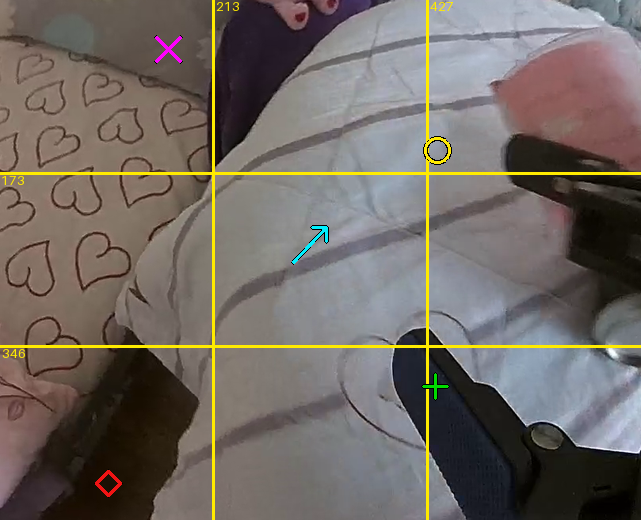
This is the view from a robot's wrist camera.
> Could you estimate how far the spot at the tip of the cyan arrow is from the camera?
9.0 inches
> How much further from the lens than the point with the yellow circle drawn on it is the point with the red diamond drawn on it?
19.3 inches
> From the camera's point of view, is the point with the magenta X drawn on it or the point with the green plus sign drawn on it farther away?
the point with the magenta X drawn on it
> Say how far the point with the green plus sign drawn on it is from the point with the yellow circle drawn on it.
7.4 inches
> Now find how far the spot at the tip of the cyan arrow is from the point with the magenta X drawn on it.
28.0 inches
